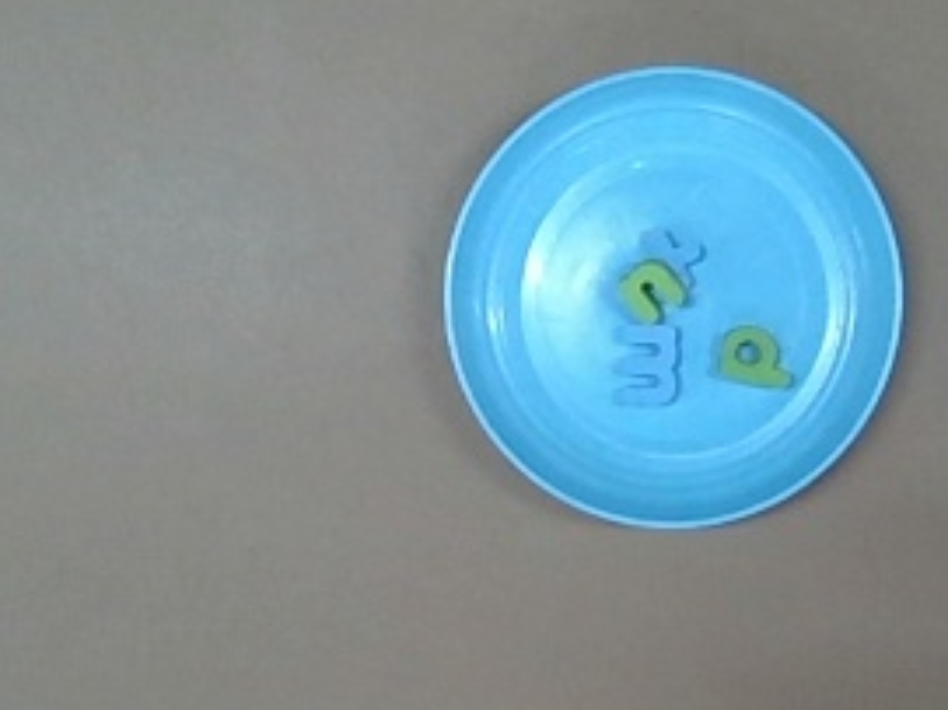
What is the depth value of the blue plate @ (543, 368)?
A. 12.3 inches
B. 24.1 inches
B.
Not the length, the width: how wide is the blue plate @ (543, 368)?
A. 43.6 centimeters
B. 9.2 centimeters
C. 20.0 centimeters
C.
